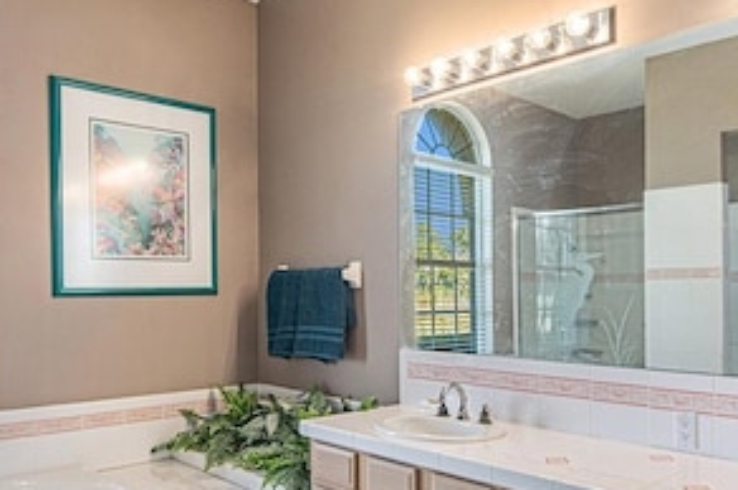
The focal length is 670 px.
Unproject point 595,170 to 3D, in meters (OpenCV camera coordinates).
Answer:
(0.76, -0.25, 2.27)

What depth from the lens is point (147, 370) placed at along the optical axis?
334cm

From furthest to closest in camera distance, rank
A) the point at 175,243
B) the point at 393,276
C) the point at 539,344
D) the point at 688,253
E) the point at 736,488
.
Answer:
the point at 175,243, the point at 393,276, the point at 539,344, the point at 688,253, the point at 736,488

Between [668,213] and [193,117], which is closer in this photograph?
[668,213]

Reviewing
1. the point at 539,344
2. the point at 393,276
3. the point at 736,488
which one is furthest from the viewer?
the point at 393,276

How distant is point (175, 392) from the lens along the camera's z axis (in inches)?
135

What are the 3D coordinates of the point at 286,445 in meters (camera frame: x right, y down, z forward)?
(-0.36, 0.88, 2.91)

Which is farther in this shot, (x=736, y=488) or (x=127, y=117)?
(x=127, y=117)

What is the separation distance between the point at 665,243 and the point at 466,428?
0.93m

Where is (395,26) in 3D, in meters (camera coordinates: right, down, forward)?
(0.12, -0.95, 3.01)

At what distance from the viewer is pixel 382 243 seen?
9.92 feet

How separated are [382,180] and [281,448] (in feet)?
4.15

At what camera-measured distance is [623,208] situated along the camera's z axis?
7.14ft

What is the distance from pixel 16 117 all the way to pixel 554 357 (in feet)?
8.20

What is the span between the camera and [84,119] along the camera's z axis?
3.21 m

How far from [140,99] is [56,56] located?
403mm

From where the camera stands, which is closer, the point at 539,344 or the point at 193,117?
the point at 539,344

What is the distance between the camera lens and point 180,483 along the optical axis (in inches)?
116

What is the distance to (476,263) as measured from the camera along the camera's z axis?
2.66 metres

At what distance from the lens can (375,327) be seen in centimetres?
304

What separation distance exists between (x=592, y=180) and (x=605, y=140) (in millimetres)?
138

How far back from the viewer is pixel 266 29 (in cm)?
378

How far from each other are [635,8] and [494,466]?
150 centimetres
